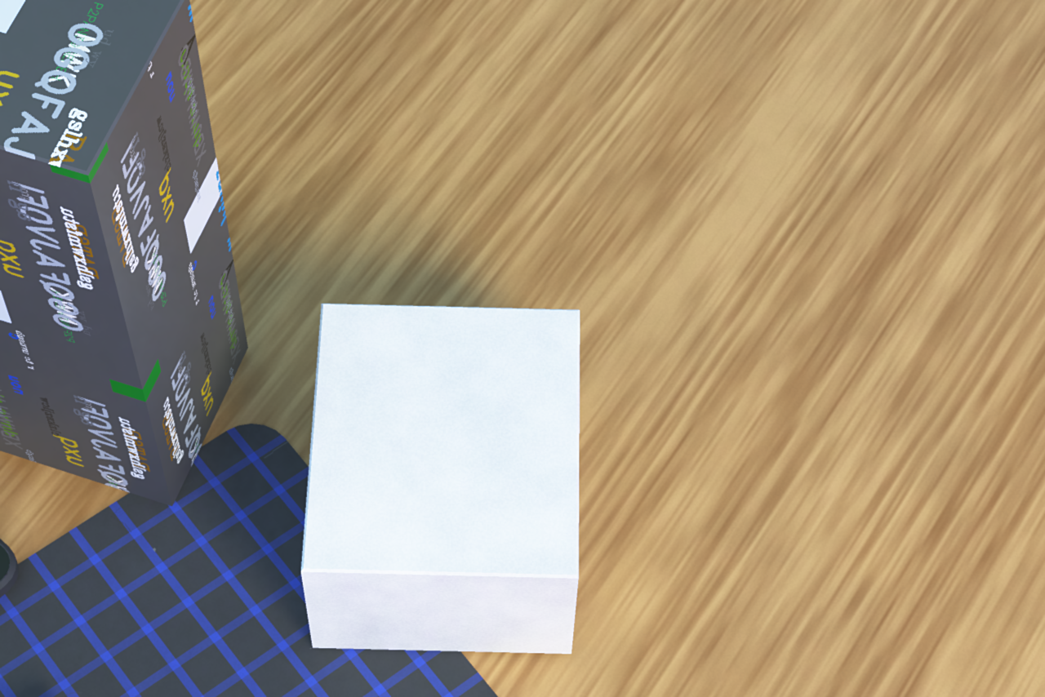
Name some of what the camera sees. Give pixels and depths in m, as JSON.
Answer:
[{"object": "box", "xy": [444, 479], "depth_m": 0.745}]

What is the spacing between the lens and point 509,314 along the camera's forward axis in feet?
2.557

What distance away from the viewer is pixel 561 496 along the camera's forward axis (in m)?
0.742

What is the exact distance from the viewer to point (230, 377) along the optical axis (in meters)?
0.832

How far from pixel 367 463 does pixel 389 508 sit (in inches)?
0.72

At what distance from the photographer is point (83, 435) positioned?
78.2 cm

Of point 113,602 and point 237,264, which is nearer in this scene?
point 113,602

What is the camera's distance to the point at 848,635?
2.586 feet

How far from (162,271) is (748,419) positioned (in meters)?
0.237

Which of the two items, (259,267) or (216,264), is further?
(259,267)

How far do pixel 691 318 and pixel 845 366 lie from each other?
62 millimetres

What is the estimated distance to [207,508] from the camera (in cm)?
80.9

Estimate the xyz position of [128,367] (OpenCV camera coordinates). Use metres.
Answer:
(-0.129, 0.006, 0.725)

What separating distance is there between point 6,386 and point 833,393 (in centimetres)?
30.5

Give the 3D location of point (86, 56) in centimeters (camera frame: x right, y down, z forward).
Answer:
(-12.8, -8.6, 65.3)

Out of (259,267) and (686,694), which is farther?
(259,267)

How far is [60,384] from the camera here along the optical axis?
75.4 cm

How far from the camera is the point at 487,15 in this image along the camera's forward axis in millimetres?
931
